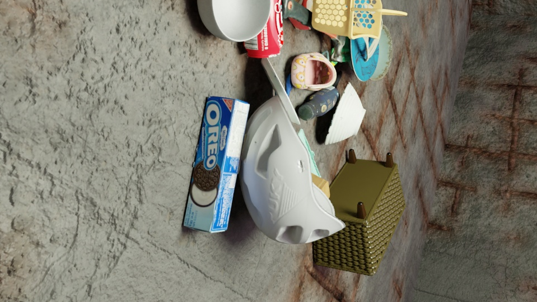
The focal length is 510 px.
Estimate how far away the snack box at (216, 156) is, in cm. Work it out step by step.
Edge pixels: (229, 98), (203, 231)
Actual span ≈ 23.3 cm
Apparent span = sqrt((229 - 203)^2 + (231 - 98)^2) = 136 px
Distance from the camera = focal length * actual span / apparent span = 510 * 23.3 / 136 = 87.4 cm
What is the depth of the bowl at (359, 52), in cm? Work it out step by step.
Edge pixels: (382, 24), (382, 78)
Actual span ≈ 15.0 cm
Apparent span = 78 - 24 = 54 px
Distance from the camera = focal length * actual span / apparent span = 510 * 15.0 / 54 = 141.7 cm
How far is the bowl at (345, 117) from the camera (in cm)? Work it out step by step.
Edge pixels: (349, 83), (326, 145)
Actual span ≈ 17.4 cm
Apparent span = sqrt((349 - 326)^2 + (145 - 83)^2) = 66 px
Distance from the camera = focal length * actual span / apparent span = 510 * 17.4 / 66 = 134.5 cm
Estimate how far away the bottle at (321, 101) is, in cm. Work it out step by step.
Edge pixels: (299, 117), (338, 90)
Actual span ≈ 11.5 cm
Apparent span = sqrt((338 - 299)^2 + (117 - 90)^2) = 47 px
Distance from the camera = focal length * actual span / apparent span = 510 * 11.5 / 47 = 124.8 cm
